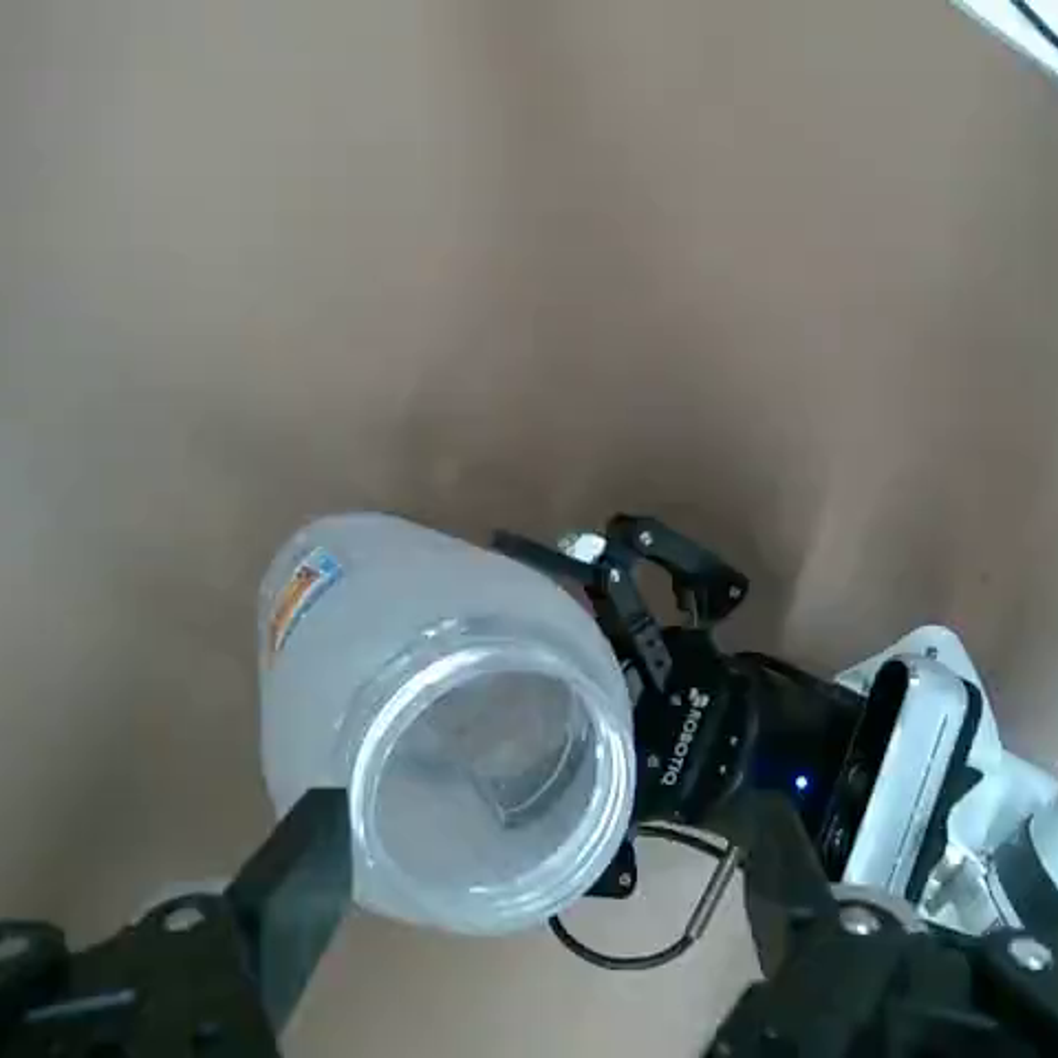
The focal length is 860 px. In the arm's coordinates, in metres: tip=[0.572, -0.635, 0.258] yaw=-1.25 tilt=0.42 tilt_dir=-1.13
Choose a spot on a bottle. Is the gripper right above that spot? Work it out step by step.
Bottle: pixel (439, 682)
Going straight down, the gripper lands at: (500, 763)
Gap right in the image ≈ -0.016 m
Gap up in the image ≈ 0.022 m
Image right, in the arm's axes = (cos(yaw), sin(yaw)) = (cos(-1.25), sin(-1.25)) = (0.315, -0.949)
Image up, in the arm's axes = (-sin(yaw), cos(yaw)) = (0.949, 0.315)
Move = gap right · image right + gap up · image up = -0.016 · (0.315, -0.949) + 0.022 · (0.949, 0.315) = (0.016, 0.022) m
Target = tip + move = (0.572, -0.635) + (0.016, 0.022) = (0.588, -0.613) m
Length of the move = √(0.016² + 0.022²) = 0.027 m
Lined up (within 0.02 m)? 0.027 ≥ 0.02, so no
